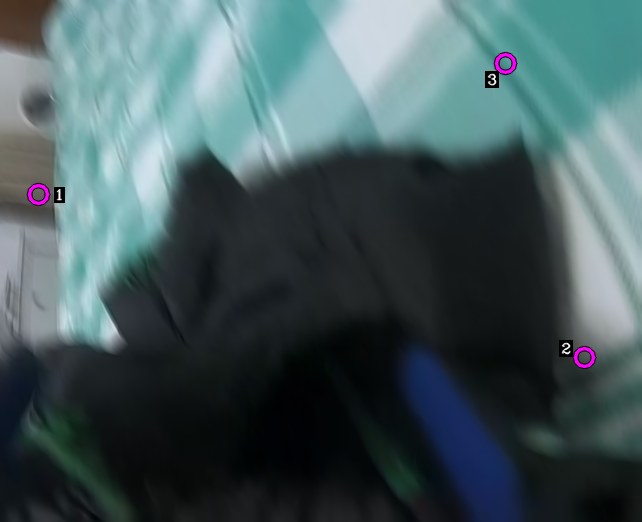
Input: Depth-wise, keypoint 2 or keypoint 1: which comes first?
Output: keypoint 2
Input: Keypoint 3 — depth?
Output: 18.0cm
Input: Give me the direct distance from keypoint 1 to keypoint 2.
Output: 249.1cm
